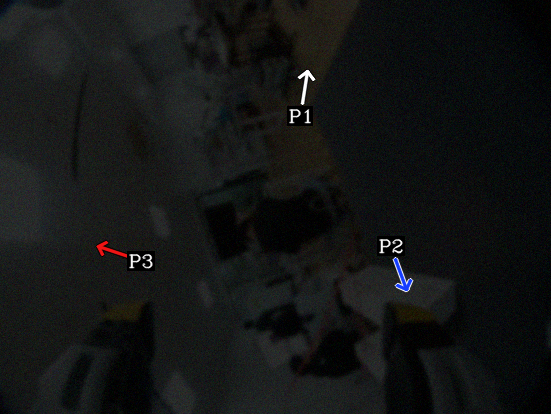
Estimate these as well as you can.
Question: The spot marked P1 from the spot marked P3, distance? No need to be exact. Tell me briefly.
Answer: It's about 9 feet.

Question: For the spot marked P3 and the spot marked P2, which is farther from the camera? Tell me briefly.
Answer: That would be the spot marked P3.

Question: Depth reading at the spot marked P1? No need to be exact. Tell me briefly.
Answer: I'd say 6 feet.

